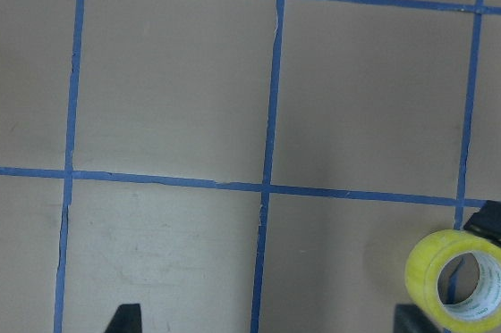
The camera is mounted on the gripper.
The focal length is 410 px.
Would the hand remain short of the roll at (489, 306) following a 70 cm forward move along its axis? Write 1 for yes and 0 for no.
0
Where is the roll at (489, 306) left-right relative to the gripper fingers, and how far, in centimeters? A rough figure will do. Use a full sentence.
To line the gripper up with the roll at (489, 306), it needs to move 29 cm to the right.
